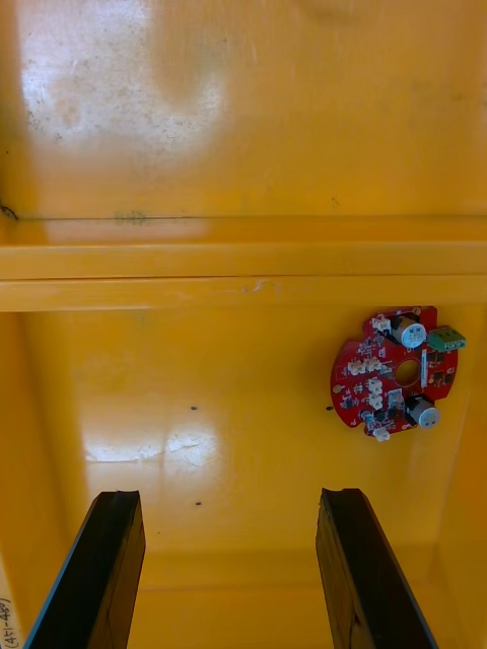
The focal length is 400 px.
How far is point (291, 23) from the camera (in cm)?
20.4
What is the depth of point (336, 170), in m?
0.228
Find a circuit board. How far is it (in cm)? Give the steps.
Location: (367, 381)
Endpoints: (341, 417), (426, 339)
Span in pixels = √((426 − 341)² + (417 − 339)²) = 115 px
Actual span ≈ 7.5 cm
Distance from the camera = focal length × actual span / span in pixels = 400 × 7.5 / 115 = 26.1 cm
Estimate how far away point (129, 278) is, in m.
0.180
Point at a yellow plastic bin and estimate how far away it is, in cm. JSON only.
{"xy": [185, 246], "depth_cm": 17.6}
